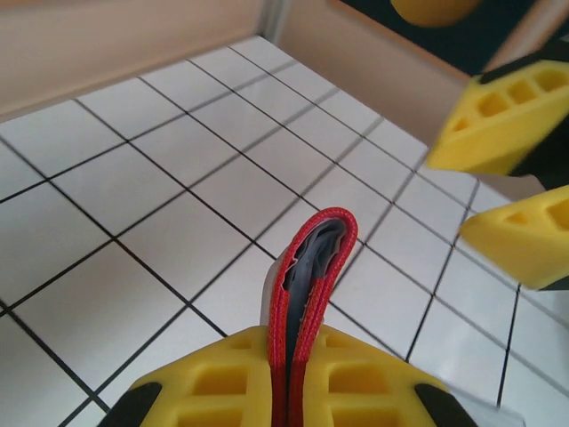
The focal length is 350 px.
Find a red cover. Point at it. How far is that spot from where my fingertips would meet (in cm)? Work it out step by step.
Where the fingertips would meet: pixel (288, 343), depth ≈ 9.4 cm
Red cover: pixel (287, 406), depth ≈ 7.0 cm
Forward = object depth - fingertip depth = 7.0 - 9.4 = -2.4 cm
Right of the fingertips ≈ 0.0 cm
Down from the fingertips ≈ 0.4 cm
Distance = √(forward² + right² + down²) = √((-2.4)² + 0.0² + 0.4²) = 2.4 cm
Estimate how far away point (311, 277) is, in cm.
8.1
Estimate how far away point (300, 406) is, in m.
0.07
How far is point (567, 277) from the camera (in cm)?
12.4
